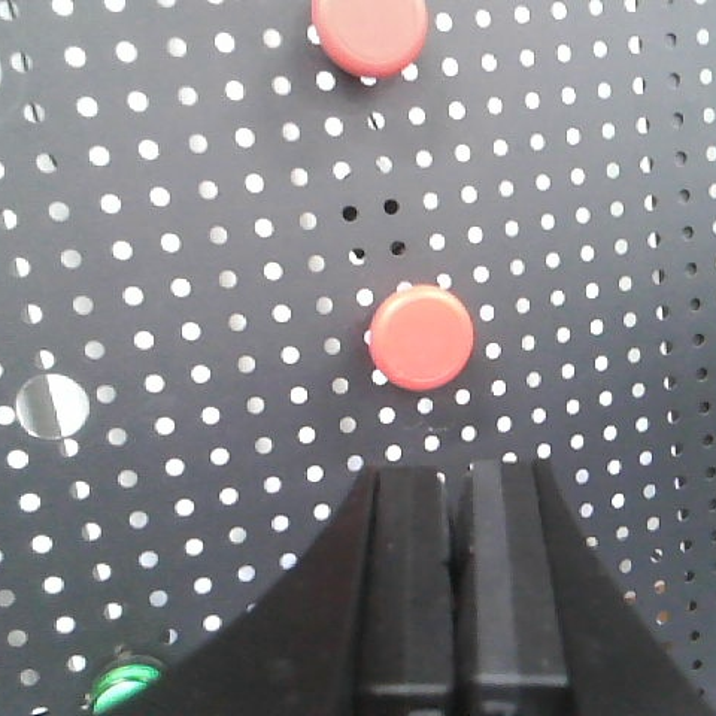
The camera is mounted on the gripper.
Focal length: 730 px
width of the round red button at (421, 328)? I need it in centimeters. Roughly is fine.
4cm, roughly.
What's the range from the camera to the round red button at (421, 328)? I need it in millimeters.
268mm from the camera.
